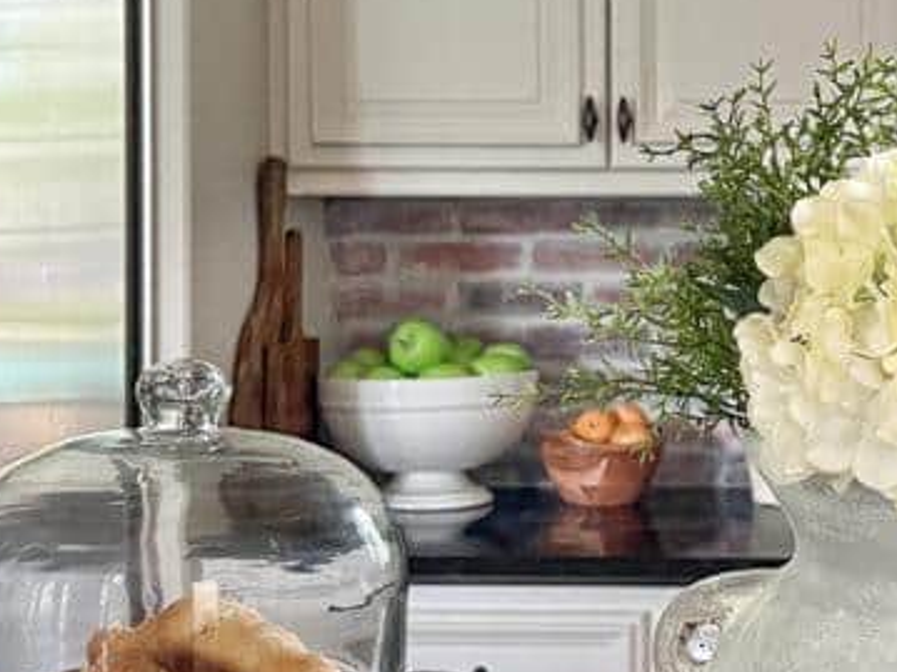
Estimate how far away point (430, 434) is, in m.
2.777
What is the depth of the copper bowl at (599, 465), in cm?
280.1
